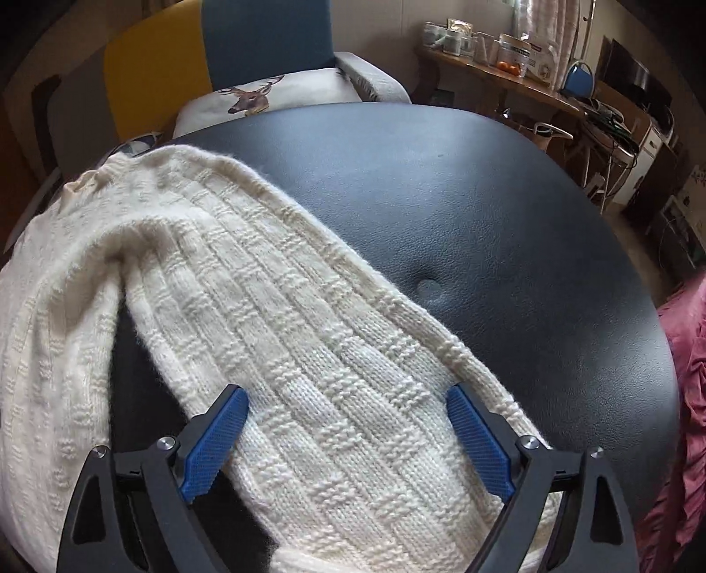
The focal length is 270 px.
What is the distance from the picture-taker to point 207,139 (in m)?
0.243

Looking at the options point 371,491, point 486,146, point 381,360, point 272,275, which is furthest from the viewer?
point 486,146

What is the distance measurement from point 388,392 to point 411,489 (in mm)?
41

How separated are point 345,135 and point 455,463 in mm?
270

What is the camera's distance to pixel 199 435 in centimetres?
7.0

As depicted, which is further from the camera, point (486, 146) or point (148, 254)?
point (486, 146)

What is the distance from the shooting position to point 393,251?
0.152 metres

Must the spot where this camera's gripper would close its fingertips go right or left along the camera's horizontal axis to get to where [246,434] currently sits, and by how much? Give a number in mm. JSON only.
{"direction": "left", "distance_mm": 42}

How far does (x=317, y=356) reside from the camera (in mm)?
113

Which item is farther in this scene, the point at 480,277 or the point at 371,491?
the point at 480,277

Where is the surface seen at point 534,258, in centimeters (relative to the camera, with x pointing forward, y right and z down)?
(15.3, 12.9, -3.4)

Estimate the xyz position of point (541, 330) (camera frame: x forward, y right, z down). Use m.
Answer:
(0.127, 0.112, 0.013)

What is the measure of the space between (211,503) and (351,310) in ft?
0.368

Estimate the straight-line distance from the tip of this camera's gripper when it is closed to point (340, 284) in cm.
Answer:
4.8

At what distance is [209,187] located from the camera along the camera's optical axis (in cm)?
16.9

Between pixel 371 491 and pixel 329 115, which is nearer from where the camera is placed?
pixel 371 491

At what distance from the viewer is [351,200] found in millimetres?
174

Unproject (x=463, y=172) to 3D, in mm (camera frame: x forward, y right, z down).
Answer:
(197, 100, -116)

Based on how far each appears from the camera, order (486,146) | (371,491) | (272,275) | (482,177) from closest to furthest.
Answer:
1. (371,491)
2. (272,275)
3. (482,177)
4. (486,146)

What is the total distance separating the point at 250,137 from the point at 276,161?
7.5 centimetres

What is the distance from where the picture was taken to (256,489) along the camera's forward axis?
0.085 m

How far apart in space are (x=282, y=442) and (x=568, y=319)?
0.175 meters

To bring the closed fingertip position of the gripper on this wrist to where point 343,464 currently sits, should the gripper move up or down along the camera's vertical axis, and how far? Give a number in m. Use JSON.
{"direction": "down", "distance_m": 0.024}

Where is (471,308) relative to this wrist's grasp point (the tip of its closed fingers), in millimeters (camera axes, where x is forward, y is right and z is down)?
(5, 65, -36)

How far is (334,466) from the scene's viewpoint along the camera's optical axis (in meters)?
0.091

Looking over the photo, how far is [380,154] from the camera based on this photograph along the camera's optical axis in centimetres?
20.6

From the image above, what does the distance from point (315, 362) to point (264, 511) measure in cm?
6.8
